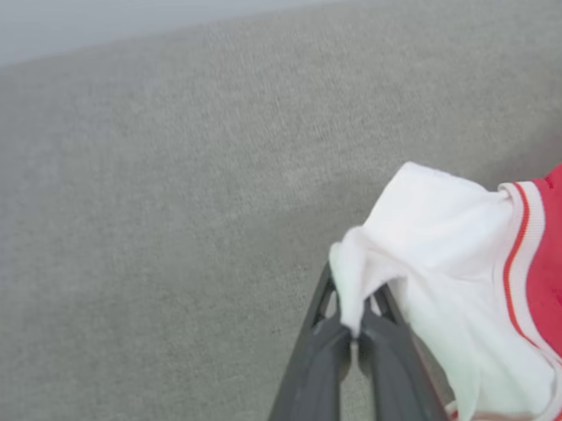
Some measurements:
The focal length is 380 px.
Query: What's the depth of the spot at column 265, row 244 in this frame?
A: 0.056 metres
B: 0.142 metres
C: 0.089 metres
D: 0.224 metres
Result: D: 0.224 metres
Query: Less than 0.4 metres between the lens and the spot at column 167, row 243?
A: Yes
B: No
Result: A: Yes
Query: Next: the spot at column 308, row 197 or the spot at column 210, row 106, which is closer to the camera?
A: the spot at column 210, row 106
B: the spot at column 308, row 197
Result: B: the spot at column 308, row 197
Query: Of the spot at column 311, row 113 and the spot at column 395, row 406, which has the smaller depth?
A: the spot at column 395, row 406
B: the spot at column 311, row 113
Result: A: the spot at column 395, row 406
Query: what's the real distance the spot at column 265, row 244 to the spot at column 6, row 390
A: 0.157 metres
B: 0.077 metres
C: 0.038 metres
D: 0.019 metres
Result: A: 0.157 metres
Query: Tell me the distance between the spot at column 308, row 197 and the spot at column 311, row 113.
A: 0.063 metres
B: 0.133 metres
C: 0.281 metres
Result: A: 0.063 metres
